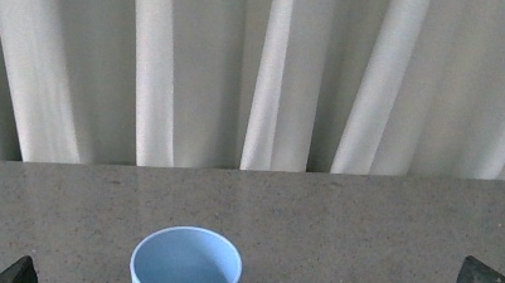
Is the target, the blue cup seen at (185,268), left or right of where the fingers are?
Left.
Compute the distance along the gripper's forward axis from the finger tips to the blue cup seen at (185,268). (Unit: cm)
23.5 cm.
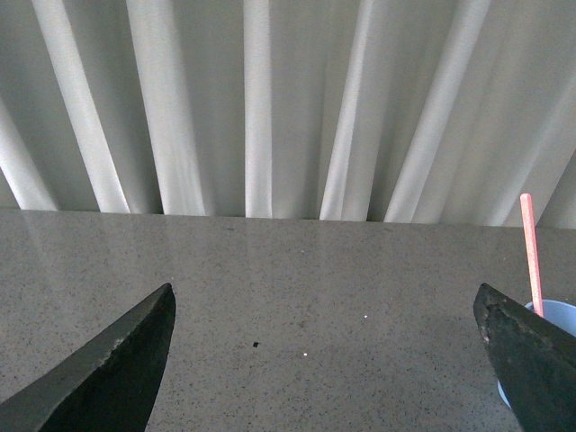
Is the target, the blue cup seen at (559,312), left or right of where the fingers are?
Right.
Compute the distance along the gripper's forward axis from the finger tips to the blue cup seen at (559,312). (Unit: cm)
17.3 cm.
